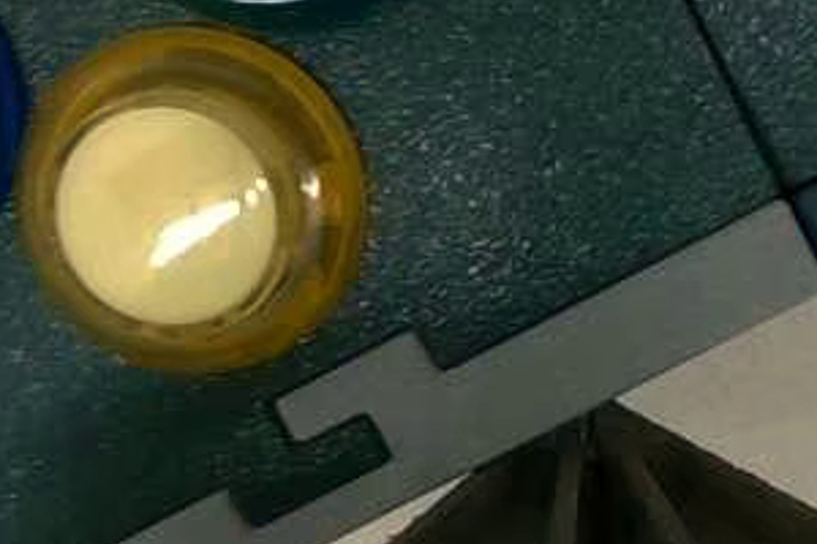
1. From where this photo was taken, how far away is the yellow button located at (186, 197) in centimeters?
11 cm or so.
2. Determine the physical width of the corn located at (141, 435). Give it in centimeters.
This photo doesn't show any corn.
